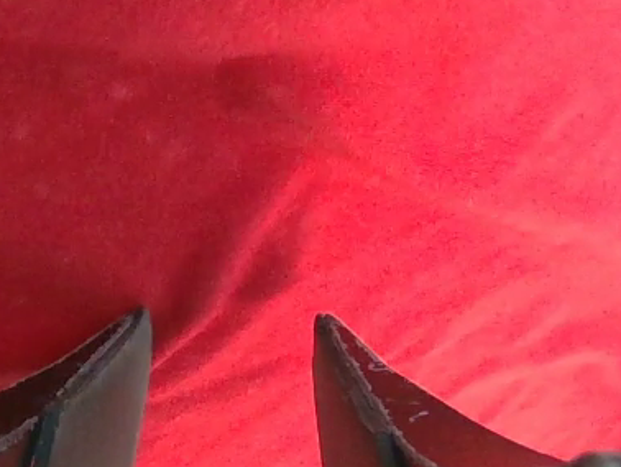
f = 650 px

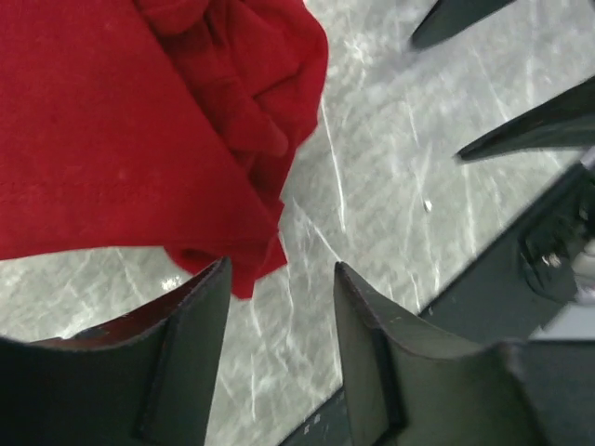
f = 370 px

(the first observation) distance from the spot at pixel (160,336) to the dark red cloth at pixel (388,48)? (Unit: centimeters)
8.2cm
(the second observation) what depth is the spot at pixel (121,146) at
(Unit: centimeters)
14.6cm
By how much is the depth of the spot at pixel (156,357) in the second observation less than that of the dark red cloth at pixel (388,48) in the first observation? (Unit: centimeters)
6.8cm
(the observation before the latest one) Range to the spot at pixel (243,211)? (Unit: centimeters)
14.3cm
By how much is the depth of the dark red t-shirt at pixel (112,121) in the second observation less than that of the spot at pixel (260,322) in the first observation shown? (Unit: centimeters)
2.3cm
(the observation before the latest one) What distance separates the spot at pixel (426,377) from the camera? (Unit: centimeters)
23.3cm
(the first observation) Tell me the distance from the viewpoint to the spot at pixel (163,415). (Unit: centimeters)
16.2cm
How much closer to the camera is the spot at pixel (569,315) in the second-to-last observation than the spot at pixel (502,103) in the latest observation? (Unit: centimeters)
4.8cm
